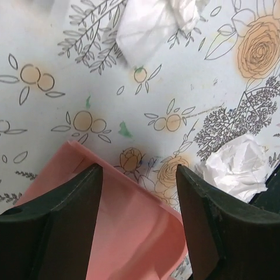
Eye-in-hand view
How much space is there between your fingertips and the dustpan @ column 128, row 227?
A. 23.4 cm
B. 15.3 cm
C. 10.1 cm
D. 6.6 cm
D. 6.6 cm
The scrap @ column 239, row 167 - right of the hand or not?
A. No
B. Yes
B. Yes
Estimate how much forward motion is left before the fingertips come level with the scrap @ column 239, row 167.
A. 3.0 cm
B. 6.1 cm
A. 3.0 cm
